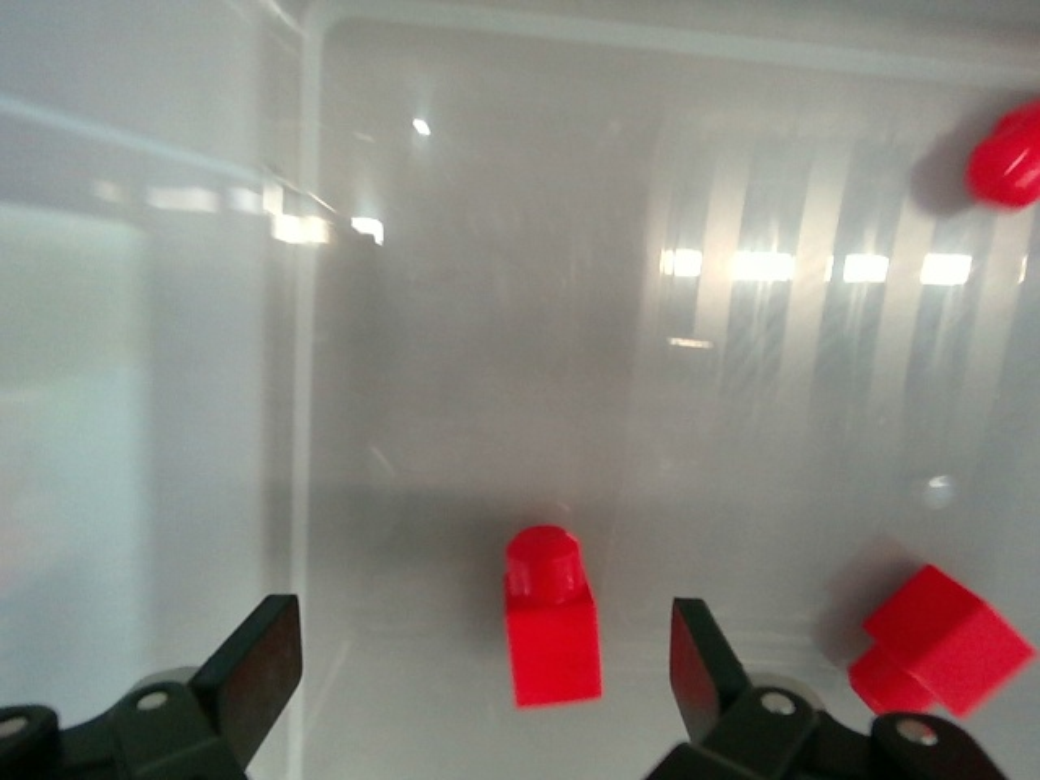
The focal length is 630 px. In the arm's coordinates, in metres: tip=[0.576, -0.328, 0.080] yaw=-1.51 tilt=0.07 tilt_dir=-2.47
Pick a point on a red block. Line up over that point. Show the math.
Red block: at (551, 618)
Where the gripper would land: (489, 529)
Offset right in the image ~ 0.020 m
Offset up in the image ~ -0.018 m
Image right, in the arm's axes = (cos(yaw), sin(yaw)) = (cos(-1.51), sin(-1.51)) = (0.061, -0.998)
Image up, in the arm's axes = (-sin(yaw), cos(yaw)) = (0.998, 0.061)
Move = offset right * image right + offset up * image up = 0.020 * (0.061, -0.998) + (-0.018) * (0.998, 0.061) = (-0.017, -0.021) m
New position = tip + move = (0.576, -0.328) + (-0.017, -0.021) = (0.559, -0.349) m
Distance to move = sqrt((-0.017)**2 + (-0.021)**2) = 0.027 m
Lined up already (within 0.02 m)? 0.027 >= 0.02, so no
